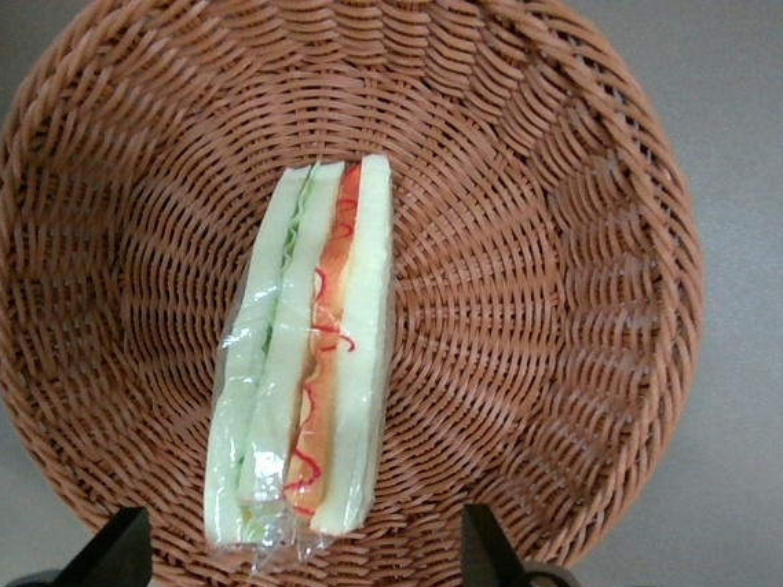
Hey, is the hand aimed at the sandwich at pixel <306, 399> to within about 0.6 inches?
nope
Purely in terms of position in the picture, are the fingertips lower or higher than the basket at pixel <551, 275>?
lower
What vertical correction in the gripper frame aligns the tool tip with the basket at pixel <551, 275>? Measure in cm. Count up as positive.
6.6
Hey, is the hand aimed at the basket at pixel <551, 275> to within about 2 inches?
nope
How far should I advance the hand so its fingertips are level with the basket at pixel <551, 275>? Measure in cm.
8.7
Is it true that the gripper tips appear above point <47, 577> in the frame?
yep
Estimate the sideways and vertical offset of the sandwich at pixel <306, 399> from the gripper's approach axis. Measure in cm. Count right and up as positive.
[-1.0, 3.1]
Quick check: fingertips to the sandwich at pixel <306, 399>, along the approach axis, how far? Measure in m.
0.011
